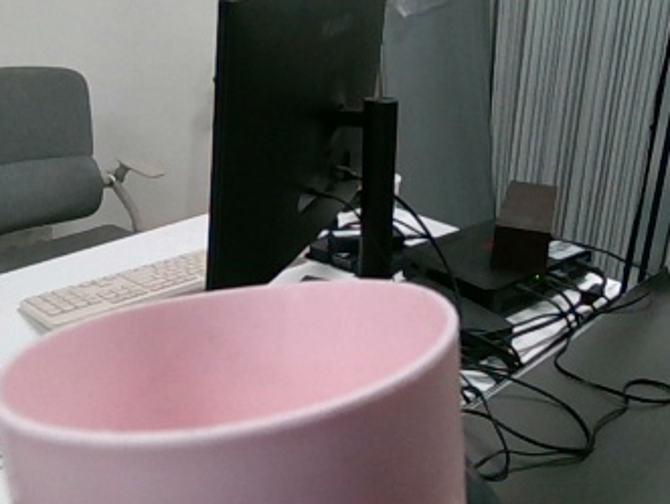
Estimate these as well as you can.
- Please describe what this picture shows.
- The picture shows an office workspace with a pink, open-topped container in the foreground, and behind it a black monitor, a light-coloured keyboard, black electronic equipment with tangled cables, and a grey chair.
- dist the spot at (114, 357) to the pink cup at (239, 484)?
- Straight line: 5.8 centimeters.
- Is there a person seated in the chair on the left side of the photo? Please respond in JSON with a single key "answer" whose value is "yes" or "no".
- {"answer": "no"}
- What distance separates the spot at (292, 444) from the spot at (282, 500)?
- 0.7 centimeters or so.
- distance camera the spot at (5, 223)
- Somewhere near 203.4 centimeters.
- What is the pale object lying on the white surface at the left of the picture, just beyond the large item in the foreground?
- It is a computer keyboard.
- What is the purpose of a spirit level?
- A spirit level is used to check whether a surface is perfectly horizontal or vertical.
